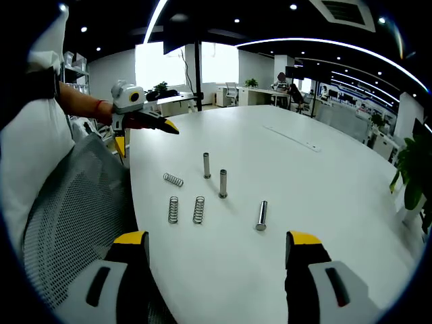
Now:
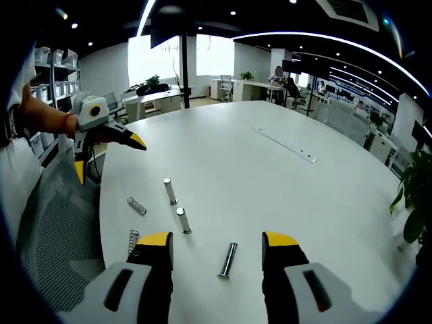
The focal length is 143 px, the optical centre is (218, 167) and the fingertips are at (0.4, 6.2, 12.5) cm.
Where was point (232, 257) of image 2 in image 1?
[264, 211]
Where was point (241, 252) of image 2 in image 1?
[271, 208]
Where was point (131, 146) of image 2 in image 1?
[165, 131]
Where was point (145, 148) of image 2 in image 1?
[178, 133]
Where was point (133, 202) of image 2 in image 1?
[169, 177]
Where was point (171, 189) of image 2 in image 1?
[208, 162]
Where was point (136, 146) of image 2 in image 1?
[169, 130]
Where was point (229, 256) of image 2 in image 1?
[262, 210]
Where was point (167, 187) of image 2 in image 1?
[205, 160]
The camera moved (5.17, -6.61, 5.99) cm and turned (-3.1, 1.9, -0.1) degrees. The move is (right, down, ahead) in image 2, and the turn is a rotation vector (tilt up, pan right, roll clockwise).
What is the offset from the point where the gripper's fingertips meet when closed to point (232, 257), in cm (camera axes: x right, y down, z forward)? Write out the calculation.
In image 1: (264, 211)
Lens distortion: too large to triangulate
Depth by eye ≈ 17.8 cm
Right of the camera ≈ 2.1 cm
Down from the camera ≈ 13.1 cm
From the fingertips = (right, down, depth) − fingertips = (2.1, 13.1, 17.8) − (0.4, 6.2, 12.5) = (1.7, 6.9, 5.3) cm
Between the fingers? no
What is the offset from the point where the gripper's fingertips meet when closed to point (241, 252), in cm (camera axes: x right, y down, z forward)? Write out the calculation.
In image 1: (271, 208)
Lens distortion: too large to triangulate
Depth by eye ≈ 19.1 cm
Right of the camera ≈ 3.6 cm
Down from the camera ≈ 13.1 cm
From the fingertips = (right, down, depth) − fingertips = (3.6, 13.1, 19.1) − (0.4, 6.2, 12.5) = (3.2, 6.9, 6.6) cm
Between the fingers? no
